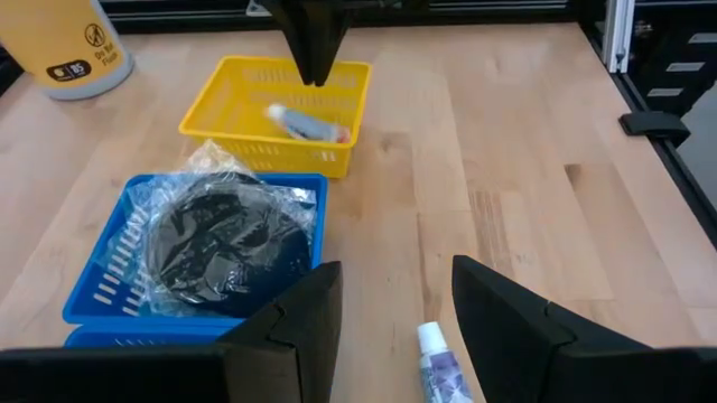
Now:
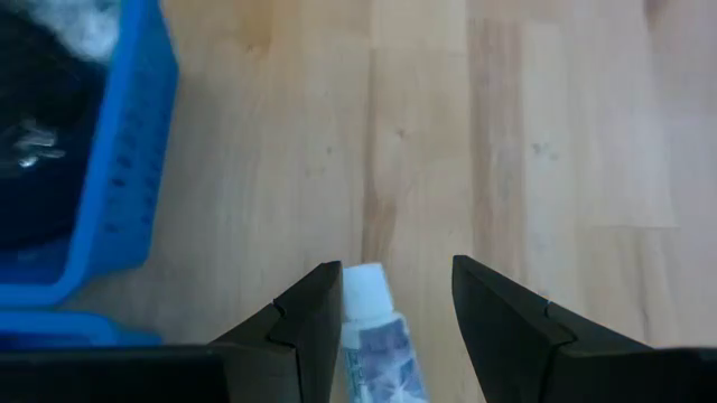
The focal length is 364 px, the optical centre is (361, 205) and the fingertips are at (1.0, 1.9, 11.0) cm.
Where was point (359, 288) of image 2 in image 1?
[426, 335]
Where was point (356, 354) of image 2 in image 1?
[430, 370]
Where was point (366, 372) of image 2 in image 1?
[437, 379]
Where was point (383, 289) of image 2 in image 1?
[439, 334]
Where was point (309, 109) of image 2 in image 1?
[386, 246]
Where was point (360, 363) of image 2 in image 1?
[432, 375]
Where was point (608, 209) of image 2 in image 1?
[570, 290]
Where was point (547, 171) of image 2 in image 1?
[528, 271]
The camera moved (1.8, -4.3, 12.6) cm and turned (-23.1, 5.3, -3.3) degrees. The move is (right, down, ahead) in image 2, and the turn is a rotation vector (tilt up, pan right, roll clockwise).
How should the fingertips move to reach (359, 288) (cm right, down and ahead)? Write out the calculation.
In image 1: (426, 335)
Lens distortion: small
With the camera's turn undone = (426, 335) rotated by (23.1, -5.3, 3.3) degrees = (386, 185)
Parallax in y = 185 − 288 = -103 px
Pixels from centre = 185 − 205 = -20 px
Depth = (focal length × move down − pixels from centre × move ahead) ÷ parallax = (364 × (-4.3) − (-20) × 12.6) ÷ (-103) = (-1565.2 − (-252)) ÷ (-103) = -1313.2 ÷ (-103) = 12.7 cm
Right of the camera = (x − centre x) × depth ÷ focal length = (359 − 361) × 12.7 ÷ 364 = -0.1 cm
Down from the camera = (y − centre y) × depth ÷ focal length = (288 − 205) × 12.7 ÷ 364 = 2.9 cm
From the fingertips = (right, down, depth) − fingertips = (-0.1, 2.9, 12.7) − (1.0, 1.9, 11.0) = (-1.1, 1.0, 1.7) cm
Would the fingertips close on that exact spot? maybe
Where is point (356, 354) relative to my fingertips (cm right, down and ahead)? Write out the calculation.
In image 1: (430, 370)
Lens distortion: small
With the camera's turn undone = (430, 370) rotated by (23.1, -5.3, 3.3) degrees = (386, 215)
Parallax in y = 215 − 354 = -139 px
Pixels from centre = 215 − 205 = 10 px
Depth = (focal length × move down − pixels from centre × move ahead) ÷ parallax = (364 × (-4.3) − 10 × 12.6) ÷ (-139) = (-1565.2 − 126) ÷ (-139) = -1691.2 ÷ (-139) = 12.2 cm
Right of the camera = (x − centre x) × depth ÷ focal length = (356 − 361) × 12.2 ÷ 364 = -0.2 cm
Down from the camera = (y − centre y) × depth ÷ focal length = (354 − 205) × 12.2 ÷ 364 = 5.0 cm
From the fingertips = (right, down, depth) − fingertips = (-0.2, 5.0, 12.2) − (1.0, 1.9, 11.0) = (-1.2, 3.1, 1.2) cm
Would the fingertips close on that exact spot? no
